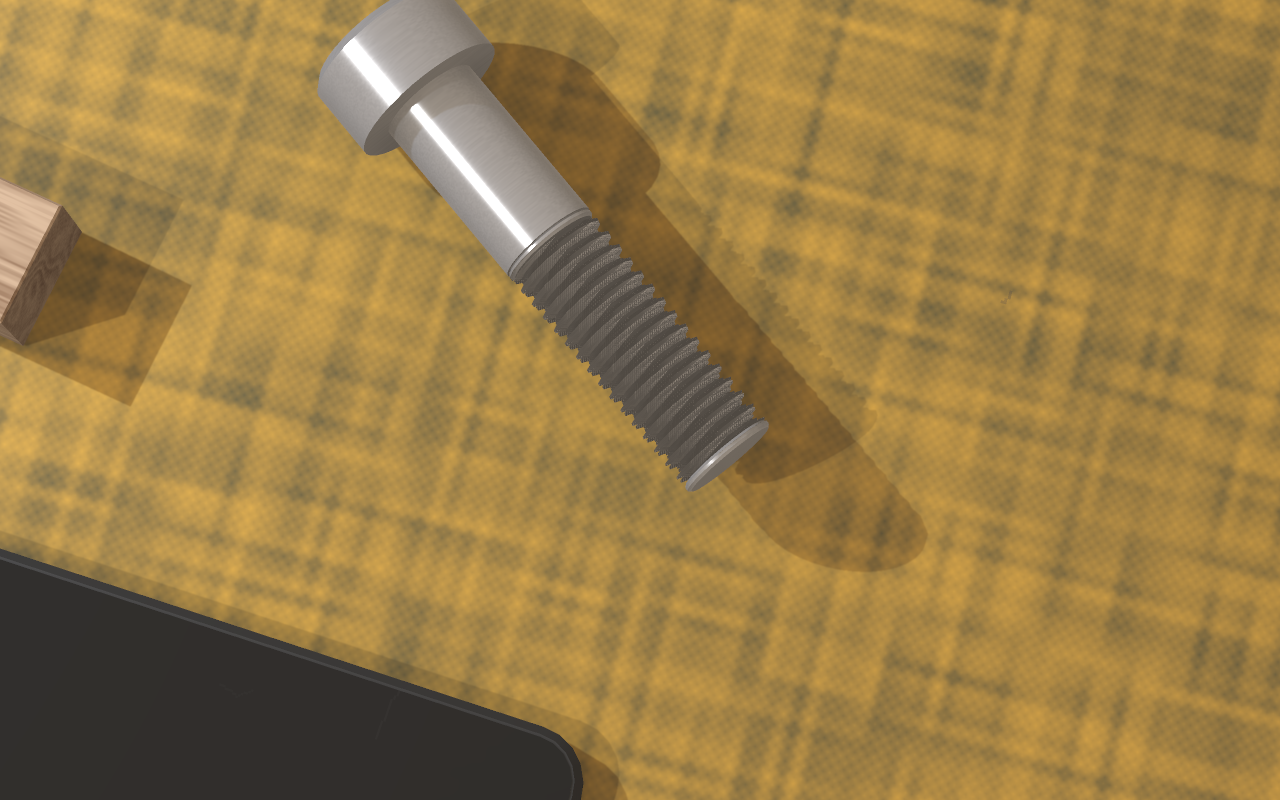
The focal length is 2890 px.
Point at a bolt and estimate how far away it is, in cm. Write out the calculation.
Pixel: (533, 225)
Opposite edges: (363, 20), (732, 463)
Apparent size = sqrt((732 - 363)**2 + (463 - 20)**2) = 577 px
True size ~ 10.5 cm
Distance = focal length * true size / apparent size = 2890 * 10.5 / 577 = 52.6 cm
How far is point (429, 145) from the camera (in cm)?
52.9
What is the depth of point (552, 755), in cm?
52.2
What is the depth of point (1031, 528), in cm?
53.9
